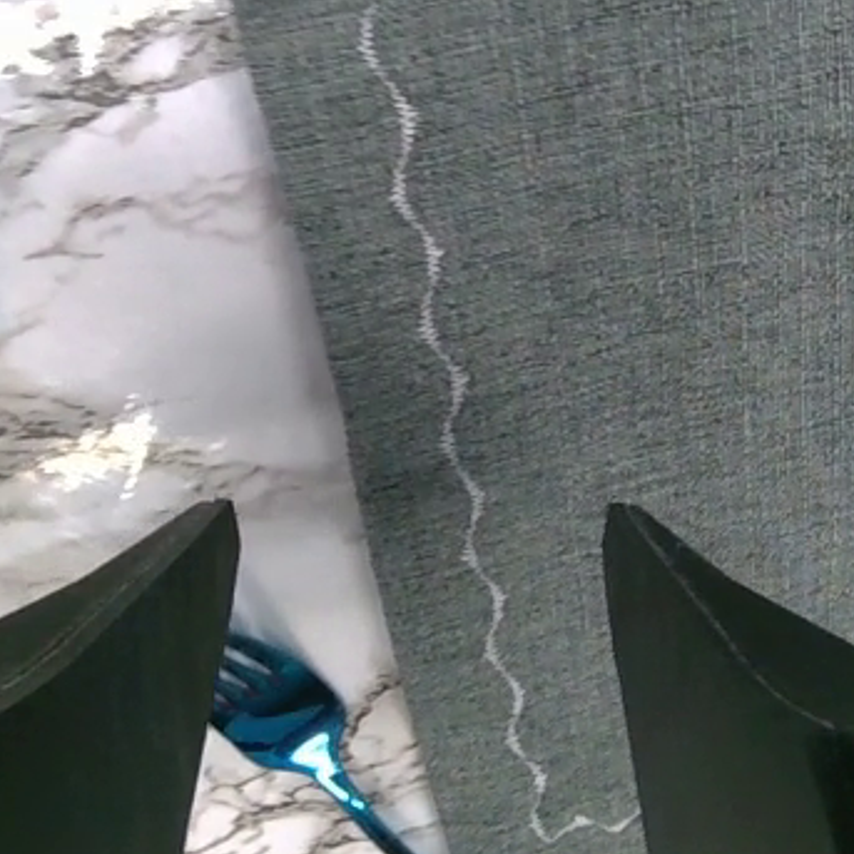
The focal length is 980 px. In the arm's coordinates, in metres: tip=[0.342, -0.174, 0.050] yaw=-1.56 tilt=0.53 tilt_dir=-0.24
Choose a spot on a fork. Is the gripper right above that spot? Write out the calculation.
Fork: pixel (280, 710)
Where the gripper would land: (400, 447)
Gap right in the image ≈ -0.027 m
Gap up in the image ≈ -0.057 m
Image right, in the arm's axes = (cos(yaw), sin(yaw)) = (cos(-1.56), sin(-1.56)) = (0.011, -1.000)
Image up, in the arm's axes = (-sin(yaw), cos(yaw)) = (1.000, 0.011)
Move = gap right × image right + gap up × image up = -0.027 × (0.011, -1.000) + (-0.057) × (1.000, 0.011) = (-0.057, 0.026) m
Goal = tip + move = (0.342, -0.174) + (-0.057, 0.026) = (0.285, -0.148) m
Distance to move = √((-0.057)² + 0.026²) = 0.063 m
Lined up (within 0.02 m)? 0.063 ≥ 0.02, so no
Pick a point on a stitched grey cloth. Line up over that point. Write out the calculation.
Stitched grey cloth: pixel (765, 163)
Where the gripper would land: (400, 447)
Gap right in the image ≈ 0.064 m
Gap up in the image ≈ 0.050 m
Image right, in the arm's axes = (cos(yaw), sin(yaw)) = (cos(-1.56), sin(-1.56)) = (0.011, -1.000)
Image up, in the arm's axes = (-sin(yaw), cos(yaw)) = (1.000, 0.011)
Move = gap right × image right + gap up × image up = 0.064 × (0.011, -1.000) + 0.050 × (1.000, 0.011) = (0.051, -0.063) m
Goal = tip + move = (0.342, -0.174) + (0.051, -0.063) = (0.393, -0.237) m
Distance to move = √(0.051² + (-0.063)²) = 0.081 m
Lined up already (within 0.02 m)? 0.081 ≥ 0.02, so no
